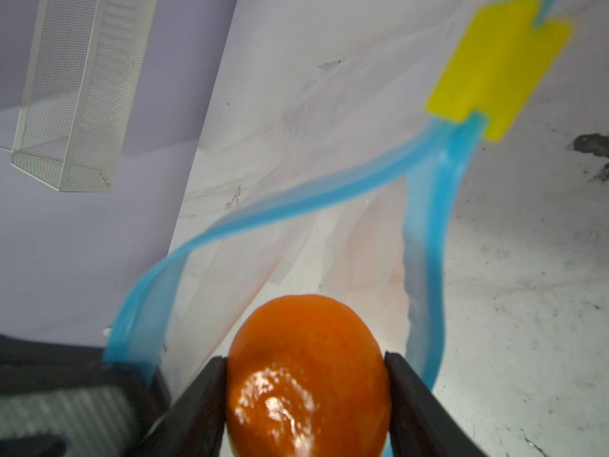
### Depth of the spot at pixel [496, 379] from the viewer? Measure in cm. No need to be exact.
17 centimetres

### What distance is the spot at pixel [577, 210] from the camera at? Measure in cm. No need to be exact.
15 centimetres

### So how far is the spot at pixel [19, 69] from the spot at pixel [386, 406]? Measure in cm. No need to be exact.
55 centimetres

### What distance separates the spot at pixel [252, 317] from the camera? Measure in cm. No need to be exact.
9 centimetres

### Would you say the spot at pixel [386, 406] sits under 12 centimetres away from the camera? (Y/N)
Y

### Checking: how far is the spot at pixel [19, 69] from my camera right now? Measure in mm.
341 millimetres

